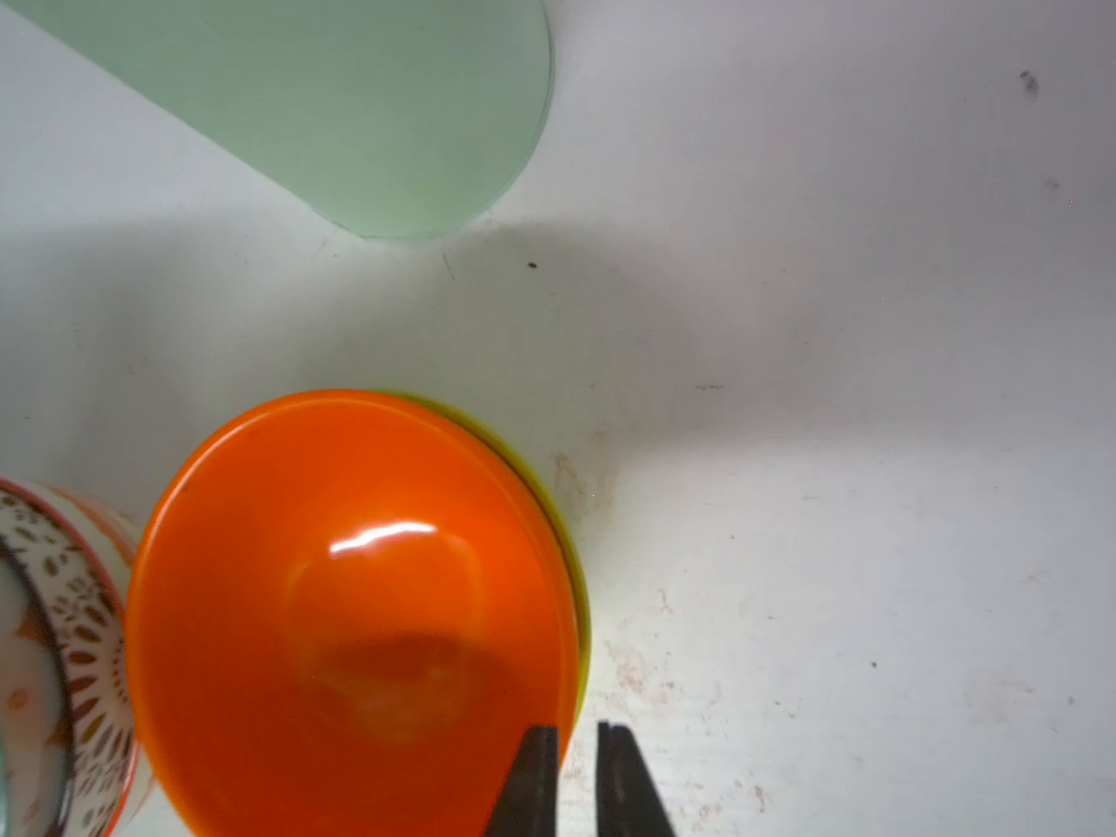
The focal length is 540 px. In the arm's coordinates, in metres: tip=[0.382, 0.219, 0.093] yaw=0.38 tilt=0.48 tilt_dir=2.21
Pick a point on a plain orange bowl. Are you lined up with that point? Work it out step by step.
Plain orange bowl: pixel (341, 636)
Spot straight below the gripper: (582, 702)
Error right in the picture ≈ -0.070 m
Error up in the picture ≈ 0.001 m
Picture right, in the arm's axes = (cos(yaw), sin(yaw)) = (cos(0.38), sin(0.38)) = (0.929, 0.371)
Picture up, in the arm's axes = (-sin(yaw), cos(yaw)) = (-0.371, 0.929)
Move = error right × picture right + error up × picture up = -0.070 × (0.929, 0.371) + 0.001 × (-0.371, 0.929) = (-0.065, -0.025) m
Target = tip + move = (0.382, 0.219) + (-0.065, -0.025) = (0.317, 0.194) m
Length of the move = √((-0.065)² + (-0.025)²) = 0.070 m
Lined up (within 0.02 m)? 0.070 ≥ 0.02, so no
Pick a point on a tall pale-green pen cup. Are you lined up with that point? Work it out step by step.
Tall pale-green pen cup: pixel (323, 92)
Spot straight below the gripper: (582, 702)
Error right in the picture ≈ -0.054 m
Error up in the picture ≈ 0.119 m
Picture right, in the arm's axes = (cos(yaw), sin(yaw)) = (cos(0.38), sin(0.38)) = (0.929, 0.371)
Picture up, in the arm's axes = (-sin(yaw), cos(yaw)) = (-0.371, 0.929)
Move = error right × picture right + error up × picture up = -0.054 × (0.929, 0.371) + 0.119 × (-0.371, 0.929) = (-0.094, 0.091) m
Target = tip + move = (0.382, 0.219) + (-0.094, 0.091) = (0.288, 0.310) m
Length of the move = √((-0.094)² + 0.091²) = 0.131 m
Lined up (within 0.02 m)? 0.131 ≥ 0.02, so no
